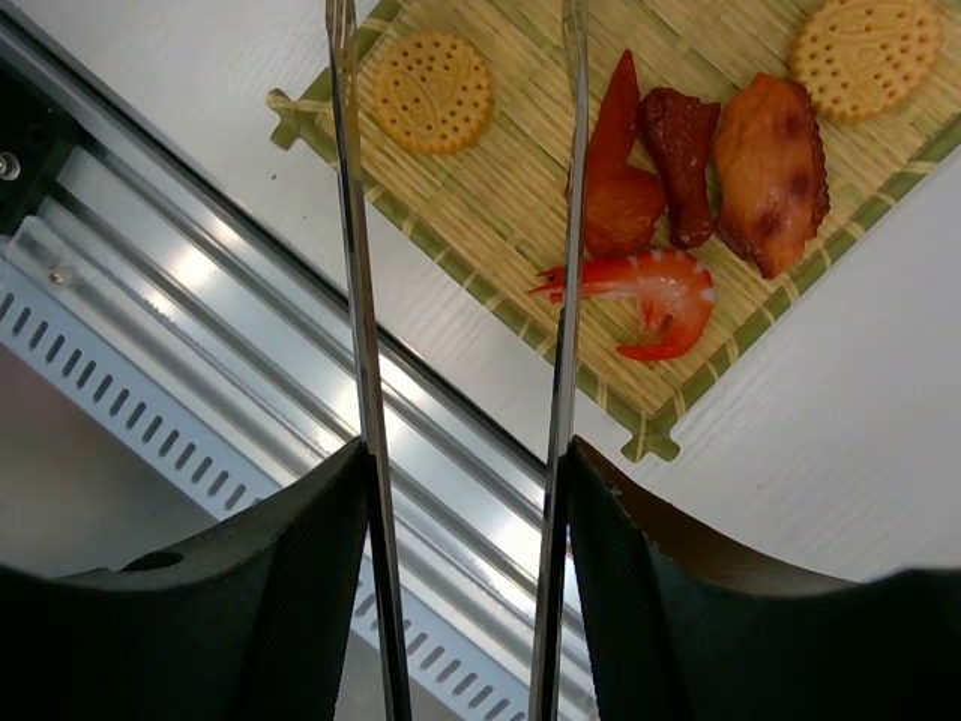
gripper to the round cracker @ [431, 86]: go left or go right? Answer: Should be left.
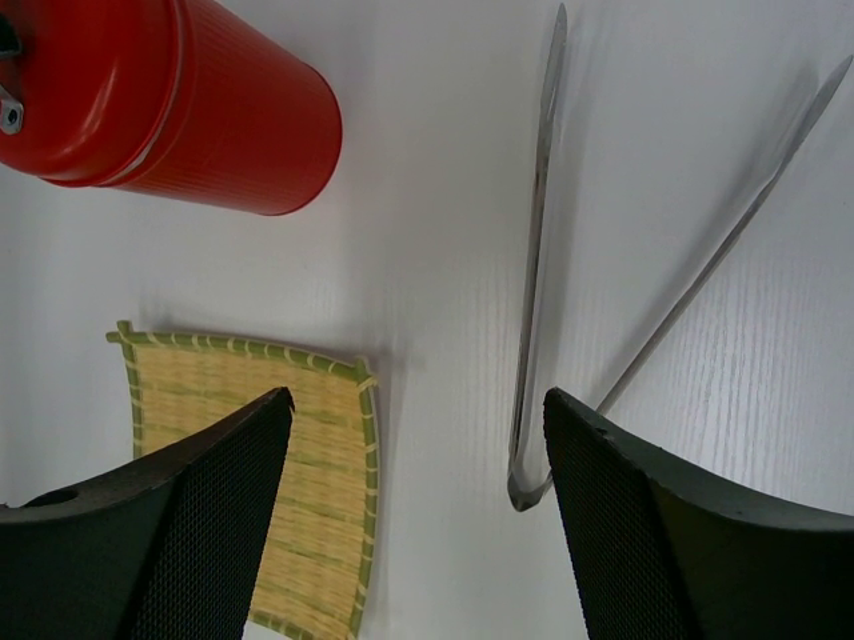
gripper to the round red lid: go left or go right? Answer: Should be left.
